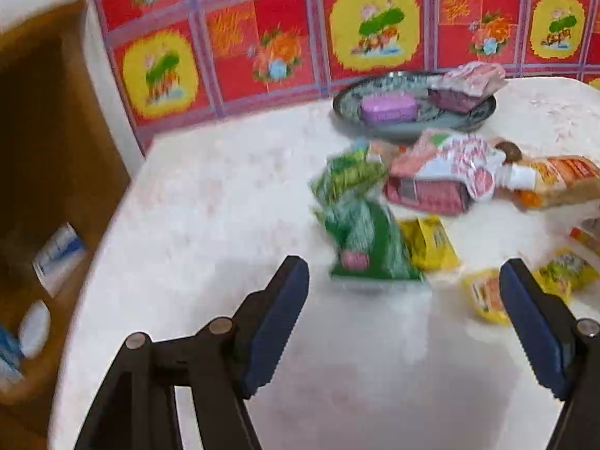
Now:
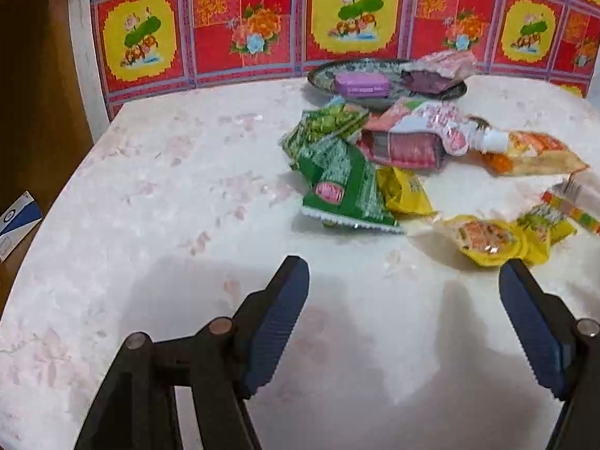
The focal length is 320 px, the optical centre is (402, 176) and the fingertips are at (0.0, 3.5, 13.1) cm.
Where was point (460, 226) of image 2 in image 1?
[482, 284]
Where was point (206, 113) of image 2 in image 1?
[236, 150]
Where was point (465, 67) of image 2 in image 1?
[493, 81]
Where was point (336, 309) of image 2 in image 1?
[364, 364]
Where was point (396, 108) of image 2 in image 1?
[421, 145]
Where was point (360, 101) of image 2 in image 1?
[387, 130]
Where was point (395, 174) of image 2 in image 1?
[420, 227]
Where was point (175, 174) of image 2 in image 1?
[210, 225]
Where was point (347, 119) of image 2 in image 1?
[370, 172]
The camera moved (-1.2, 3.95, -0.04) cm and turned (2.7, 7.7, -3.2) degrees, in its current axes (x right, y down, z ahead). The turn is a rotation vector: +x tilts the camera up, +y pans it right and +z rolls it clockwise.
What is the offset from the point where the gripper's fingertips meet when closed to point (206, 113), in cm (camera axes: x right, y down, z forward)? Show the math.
Match in image 1: (236, 150)
Lens distortion: too large to triangulate
Estimated depth: about 27.1 cm
Right of the camera: about -19.4 cm
Down from the camera: about -6.3 cm
From the fingertips = (right, down, depth) - fingertips = (-19.4, -6.3, 27.1) - (0.0, 3.5, 13.1) = (-19.4, -9.8, 14.0) cm
Between the fingers? no
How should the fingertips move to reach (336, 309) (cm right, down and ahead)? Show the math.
Match in image 1: (364, 364)
Lens distortion: too large to triangulate
Estimated depth: about 12.8 cm
Right of the camera: about -2.8 cm
Down from the camera: about 5.7 cm
From the fingertips = (right, down, depth) - fingertips = (-2.8, 5.7, 12.8) - (0.0, 3.5, 13.1) = (-2.8, 2.2, -0.3) cm
Between the fingers? no
